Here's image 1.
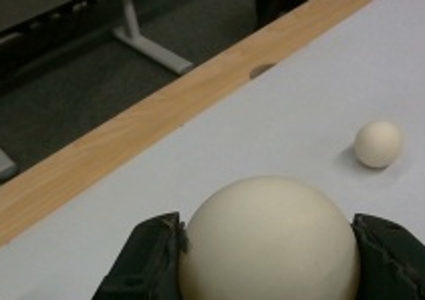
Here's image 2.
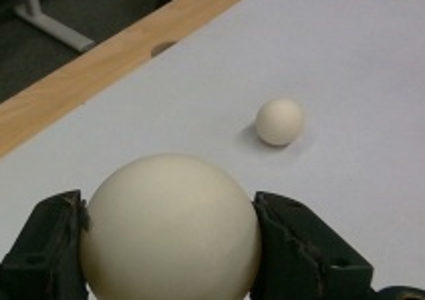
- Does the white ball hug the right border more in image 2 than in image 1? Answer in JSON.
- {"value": "no"}
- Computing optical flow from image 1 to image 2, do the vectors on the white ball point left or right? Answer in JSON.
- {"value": "left"}
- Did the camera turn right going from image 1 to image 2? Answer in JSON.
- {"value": "yes"}
